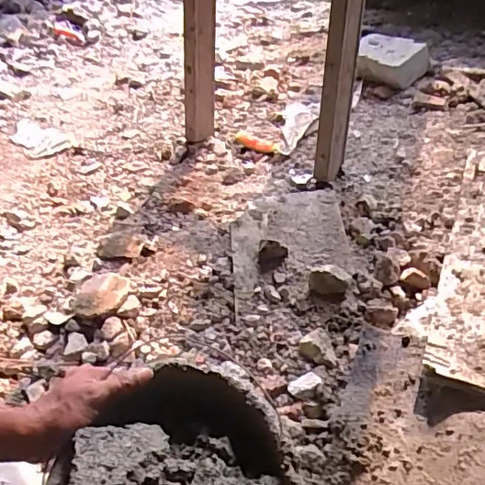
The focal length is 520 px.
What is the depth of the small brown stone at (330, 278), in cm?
89.0
